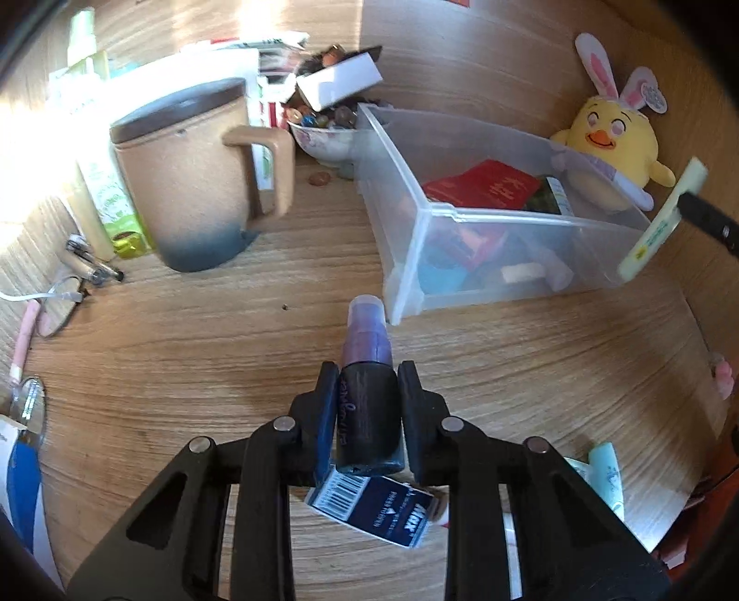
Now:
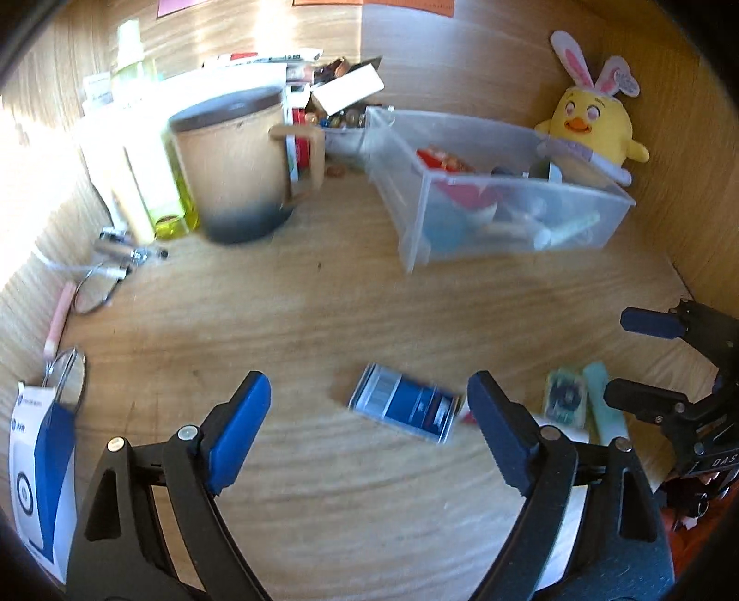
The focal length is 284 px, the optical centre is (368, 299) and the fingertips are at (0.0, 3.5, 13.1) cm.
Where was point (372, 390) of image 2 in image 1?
[334, 488]
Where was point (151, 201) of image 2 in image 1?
[106, 215]
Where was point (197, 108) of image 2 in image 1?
[145, 109]
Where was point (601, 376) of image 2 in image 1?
[609, 460]
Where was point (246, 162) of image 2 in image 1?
[193, 177]
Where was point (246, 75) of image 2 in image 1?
[213, 63]
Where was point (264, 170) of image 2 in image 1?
[217, 186]
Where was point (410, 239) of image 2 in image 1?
[400, 281]
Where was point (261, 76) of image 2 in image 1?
[231, 66]
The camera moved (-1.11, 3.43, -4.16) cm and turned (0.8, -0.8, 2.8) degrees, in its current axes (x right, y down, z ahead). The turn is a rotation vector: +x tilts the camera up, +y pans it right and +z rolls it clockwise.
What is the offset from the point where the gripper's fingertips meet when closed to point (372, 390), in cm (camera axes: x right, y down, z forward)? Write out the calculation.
In image 1: (334, 488)
Lens distortion: too large to triangulate
Estimated depth ≈ 13.9 cm
Right of the camera ≈ 0.2 cm
Down from the camera ≈ 4.7 cm
From the fingertips = (right, down, depth) − fingertips = (0.2, 4.7, 13.9) − (0.0, 3.5, 13.1) = (0.2, 1.2, 0.8) cm
Would the fingertips close on that exact spot? maybe
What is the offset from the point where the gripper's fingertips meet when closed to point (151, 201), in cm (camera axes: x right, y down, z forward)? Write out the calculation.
In image 1: (106, 215)
Lens distortion: too large to triangulate
Estimated depth ≈ 18.7 cm
Right of the camera ≈ -19.4 cm
Down from the camera ≈ -8.7 cm
From the fingertips = (right, down, depth) − fingertips = (-19.4, -8.7, 18.7) − (0.0, 3.5, 13.1) = (-19.4, -12.2, 5.6) cm
Would the fingertips close on that exact spot? no
